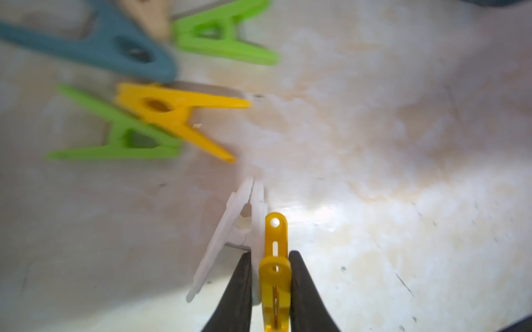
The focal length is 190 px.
### I wonder which is closer to the gripper fingertips, the yellow clothespin seen at (274,269) or the green clothespin seen at (120,149).
yellow clothespin

